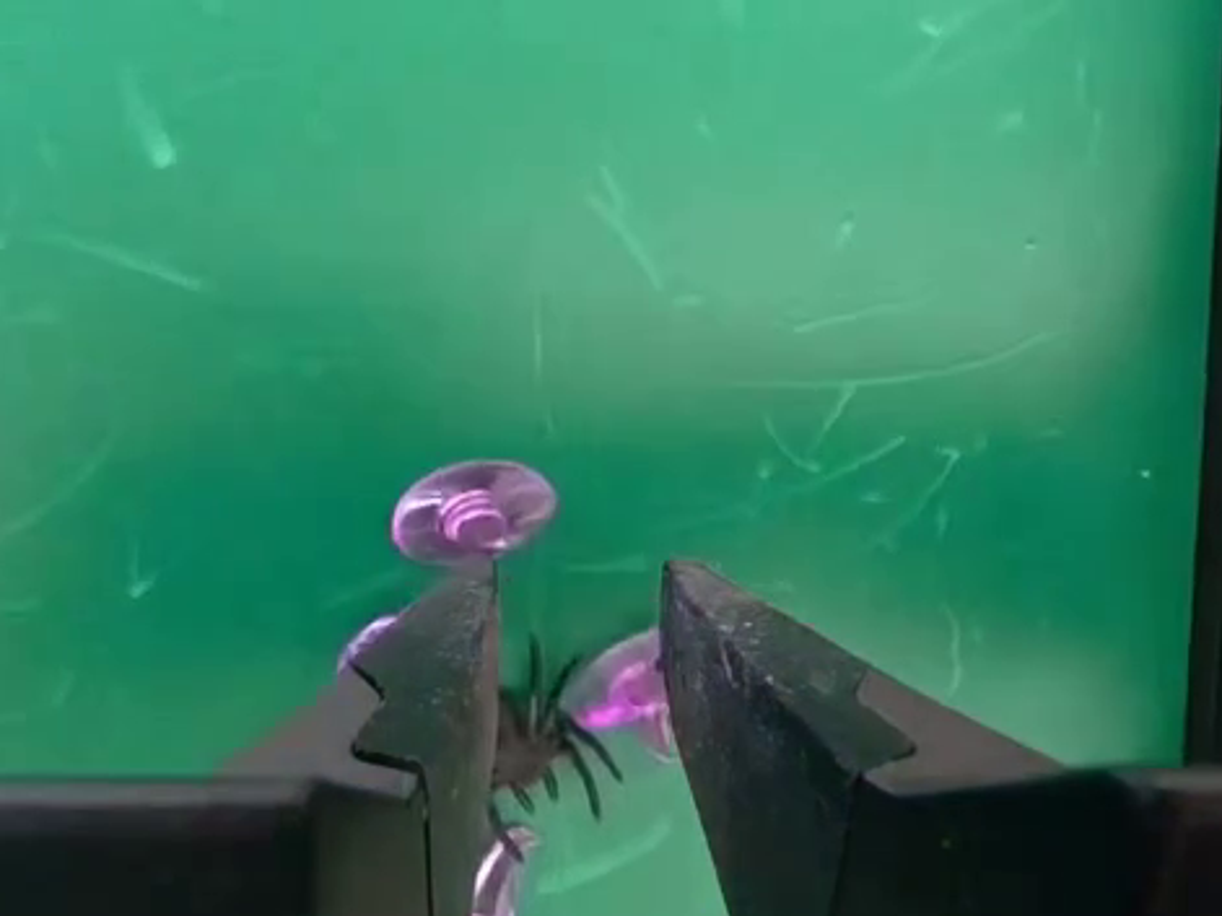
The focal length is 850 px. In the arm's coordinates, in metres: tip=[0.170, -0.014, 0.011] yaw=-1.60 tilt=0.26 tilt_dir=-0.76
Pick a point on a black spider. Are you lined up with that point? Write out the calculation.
Black spider: pixel (543, 733)
Where the gripper would land: (560, 559)
Gap right in the picture ≈ -0.003 m
Gap up in the picture ≈ -0.028 m
Picture right, in the arm's axes = (cos(yaw), sin(yaw)) = (cos(-1.60), sin(-1.60)) = (-0.029, -1.000)
Picture up, in the arm's axes = (-sin(yaw), cos(yaw)) = (1.000, -0.029)
Move = gap right * picture right + gap up * picture up = -0.003 * (-0.029, -1.000) + (-0.028) * (1.000, -0.029) = (-0.028, 0.004) m
Goal = tip + move = (0.170, -0.014) + (-0.028, 0.004) = (0.142, -0.010) m
Distance to move = sqrt((-0.028)^2 + 0.004^2) = 0.028 m
Lined up (within 0.02 m)? 0.028 >= 0.02, so no
